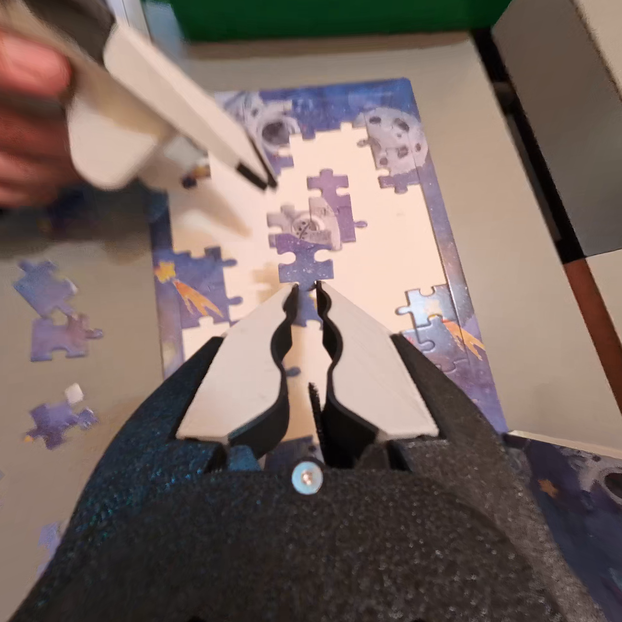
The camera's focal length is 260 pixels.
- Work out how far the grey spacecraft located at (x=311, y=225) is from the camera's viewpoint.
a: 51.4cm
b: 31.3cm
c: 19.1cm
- c
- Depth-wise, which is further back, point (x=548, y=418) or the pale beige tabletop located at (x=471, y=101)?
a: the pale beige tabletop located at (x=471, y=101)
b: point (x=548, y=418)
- a
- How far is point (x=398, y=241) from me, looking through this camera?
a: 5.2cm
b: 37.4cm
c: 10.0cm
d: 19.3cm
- d
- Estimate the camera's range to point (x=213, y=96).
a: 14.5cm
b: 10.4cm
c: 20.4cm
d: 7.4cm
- c
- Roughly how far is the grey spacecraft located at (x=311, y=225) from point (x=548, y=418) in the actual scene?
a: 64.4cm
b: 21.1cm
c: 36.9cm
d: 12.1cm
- b
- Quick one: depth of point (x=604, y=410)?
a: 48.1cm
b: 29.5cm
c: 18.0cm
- c
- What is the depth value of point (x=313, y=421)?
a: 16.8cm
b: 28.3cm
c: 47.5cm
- a
